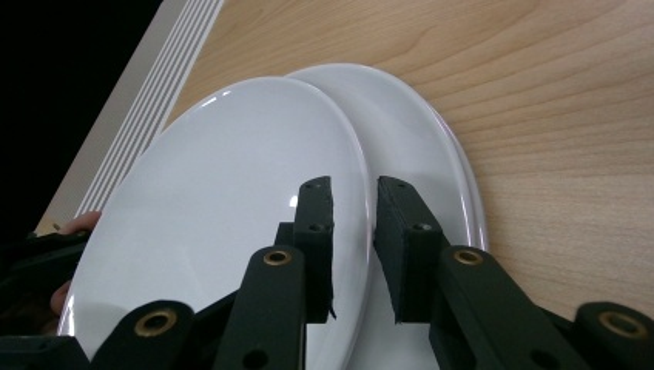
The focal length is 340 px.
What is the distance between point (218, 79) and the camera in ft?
1.04

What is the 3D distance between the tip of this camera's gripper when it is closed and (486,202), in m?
0.04

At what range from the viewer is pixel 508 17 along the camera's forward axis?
0.14 metres

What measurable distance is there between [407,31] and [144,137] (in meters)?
0.32

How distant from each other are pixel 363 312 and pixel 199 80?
12.67 inches

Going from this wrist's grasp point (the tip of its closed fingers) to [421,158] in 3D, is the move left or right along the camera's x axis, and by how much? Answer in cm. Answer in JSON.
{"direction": "right", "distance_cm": 2.4}

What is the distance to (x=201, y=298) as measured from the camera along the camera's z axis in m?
0.19

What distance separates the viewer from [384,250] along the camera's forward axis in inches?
3.47

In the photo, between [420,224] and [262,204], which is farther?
[262,204]

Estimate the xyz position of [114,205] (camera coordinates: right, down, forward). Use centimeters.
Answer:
(-14.0, 1.4, 22.1)

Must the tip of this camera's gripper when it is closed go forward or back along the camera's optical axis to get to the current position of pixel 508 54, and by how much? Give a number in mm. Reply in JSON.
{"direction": "forward", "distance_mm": 25}

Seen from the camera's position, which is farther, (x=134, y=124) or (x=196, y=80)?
(x=134, y=124)

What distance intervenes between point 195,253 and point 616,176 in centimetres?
20.2

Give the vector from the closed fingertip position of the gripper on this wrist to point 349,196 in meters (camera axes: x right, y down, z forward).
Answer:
(-0.001, -0.002, 0.009)

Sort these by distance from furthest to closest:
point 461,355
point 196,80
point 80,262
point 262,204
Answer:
point 196,80, point 80,262, point 262,204, point 461,355

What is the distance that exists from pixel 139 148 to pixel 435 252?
37.9cm

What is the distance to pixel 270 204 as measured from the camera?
0.18 metres

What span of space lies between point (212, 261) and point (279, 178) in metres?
0.07

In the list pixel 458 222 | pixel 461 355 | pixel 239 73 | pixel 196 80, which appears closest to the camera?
pixel 461 355

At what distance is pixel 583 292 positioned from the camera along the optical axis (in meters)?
0.09

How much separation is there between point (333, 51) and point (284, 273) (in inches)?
7.28

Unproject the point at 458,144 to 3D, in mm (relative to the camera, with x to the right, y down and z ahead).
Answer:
(50, -15, 127)

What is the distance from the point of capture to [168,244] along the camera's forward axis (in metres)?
0.21

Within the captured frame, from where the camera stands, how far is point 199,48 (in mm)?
388

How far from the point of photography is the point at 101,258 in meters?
0.21

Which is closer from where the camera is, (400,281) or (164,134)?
(400,281)

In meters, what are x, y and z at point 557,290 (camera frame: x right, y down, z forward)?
(0.067, 0.031, 0.097)
